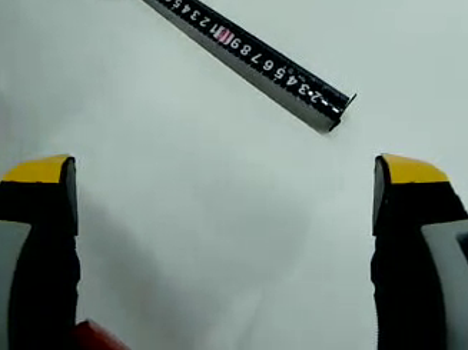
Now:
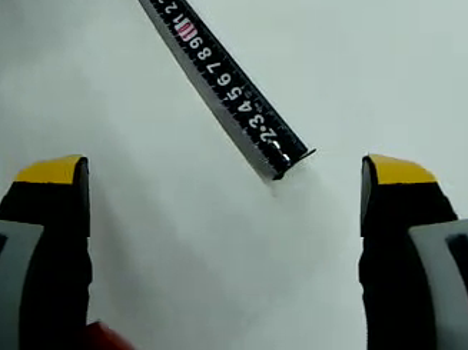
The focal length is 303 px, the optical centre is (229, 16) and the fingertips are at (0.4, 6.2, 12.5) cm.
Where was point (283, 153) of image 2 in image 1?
[332, 107]
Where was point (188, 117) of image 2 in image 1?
[247, 104]
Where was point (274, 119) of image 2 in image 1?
[316, 83]
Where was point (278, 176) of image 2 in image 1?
[334, 124]
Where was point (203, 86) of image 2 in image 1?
[256, 76]
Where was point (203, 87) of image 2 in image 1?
[256, 77]
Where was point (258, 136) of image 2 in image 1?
[309, 99]
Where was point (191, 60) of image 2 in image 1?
[237, 59]
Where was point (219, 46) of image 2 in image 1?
[256, 40]
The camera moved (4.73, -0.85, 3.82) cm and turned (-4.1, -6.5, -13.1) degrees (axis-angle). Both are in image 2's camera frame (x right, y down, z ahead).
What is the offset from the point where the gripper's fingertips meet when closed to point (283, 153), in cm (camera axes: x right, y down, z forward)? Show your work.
Match in image 1: (332, 107)
Lens distortion: significant, but it mostly cancels in the depth
Without the rotation = (332, 107) rotated by (4.1, 6.5, 13.1) degrees = (347, 112)
Shift in x = 347 - 283 = 64 px
Pixels from centre = 347 - 229 = 118 px
Depth = (focal length × move right - pixels from centre × move ahead) / shift = (303 × 4.73 - 118 × 3.82) / 64 = (1433.19 - 450.76) / 64 = 982.43 / 64 = 15.4 cm
Right of the camera ≈ 3.0 cm
Down from the camera ≈ 7.5 cm
From the fingertips = (right, down, depth) - fingertips = (3.0, 7.5, 15.4) - (0.4, 6.2, 12.5) = (2.6, 1.3, 2.9) cm
Between the fingers? no
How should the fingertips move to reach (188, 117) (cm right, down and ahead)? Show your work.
Match in image 1: (247, 104)
Lens distortion: small
Without the rotation = (247, 104) rotated by (4.1, 6.5, 13.1) degrees = (263, 87)
Shift in x = 263 - 188 = 75 px
Pixels from centre = 263 - 229 = 34 px
Depth = (focal length × move right - pixels from centre × move ahead) / shift = (303 × 4.73 - 34 × 3.82) / 75 = (1433.19 - 129.88) / 75 = 1303.31 / 75 = 17.4 cm
Right of the camera ≈ -2.5 cm
Down from the camera ≈ 6.1 cm
From the fingertips = (right, down, depth) - fingertips = (-2.5, 6.1, 17.4) - (0.4, 6.2, 12.5) = (-2.9, -0.1, 4.9) cm
Between the fingers? no
